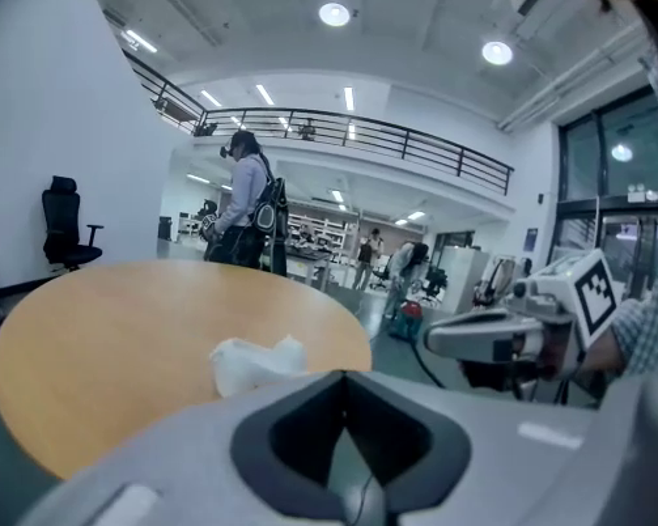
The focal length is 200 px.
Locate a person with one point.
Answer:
(246, 212)

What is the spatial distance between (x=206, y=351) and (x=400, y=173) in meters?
3.667

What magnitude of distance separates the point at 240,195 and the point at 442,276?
4900 mm

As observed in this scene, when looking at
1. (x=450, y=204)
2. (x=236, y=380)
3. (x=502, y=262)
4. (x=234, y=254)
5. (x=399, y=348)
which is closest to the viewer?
(x=236, y=380)

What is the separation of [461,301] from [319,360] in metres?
4.379

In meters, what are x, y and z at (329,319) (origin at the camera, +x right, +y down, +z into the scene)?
(0.000, 0.160, 0.539)

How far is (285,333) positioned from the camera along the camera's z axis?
419 millimetres

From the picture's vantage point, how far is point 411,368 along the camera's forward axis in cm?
157.1

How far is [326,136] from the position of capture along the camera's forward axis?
347.0 cm

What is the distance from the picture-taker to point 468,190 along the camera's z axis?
2.993m

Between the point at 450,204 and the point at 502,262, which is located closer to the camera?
the point at 502,262

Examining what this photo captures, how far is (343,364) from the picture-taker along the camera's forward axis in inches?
13.59

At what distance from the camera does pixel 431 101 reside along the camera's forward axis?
3.232 meters

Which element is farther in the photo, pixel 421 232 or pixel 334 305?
pixel 421 232

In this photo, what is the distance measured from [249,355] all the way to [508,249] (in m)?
4.459

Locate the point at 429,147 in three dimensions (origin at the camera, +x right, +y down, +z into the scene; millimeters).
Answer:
(1891, -2227, 3237)

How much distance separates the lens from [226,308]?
1.531 feet

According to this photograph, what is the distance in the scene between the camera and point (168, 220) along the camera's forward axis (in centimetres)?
413.2
